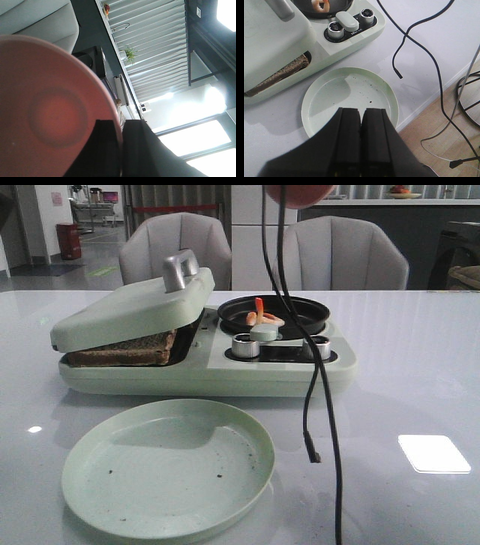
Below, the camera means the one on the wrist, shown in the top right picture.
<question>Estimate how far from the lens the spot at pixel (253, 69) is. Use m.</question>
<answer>Roughly 0.265 m.</answer>
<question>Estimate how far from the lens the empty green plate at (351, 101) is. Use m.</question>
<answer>Roughly 0.370 m.</answer>
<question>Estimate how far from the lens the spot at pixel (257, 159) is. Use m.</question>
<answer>Roughly 0.302 m.</answer>
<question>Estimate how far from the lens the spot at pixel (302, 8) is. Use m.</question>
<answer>Roughly 0.394 m.</answer>
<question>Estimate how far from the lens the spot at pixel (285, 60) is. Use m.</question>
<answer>Roughly 0.289 m.</answer>
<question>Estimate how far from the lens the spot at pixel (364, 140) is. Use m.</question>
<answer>Roughly 0.087 m.</answer>
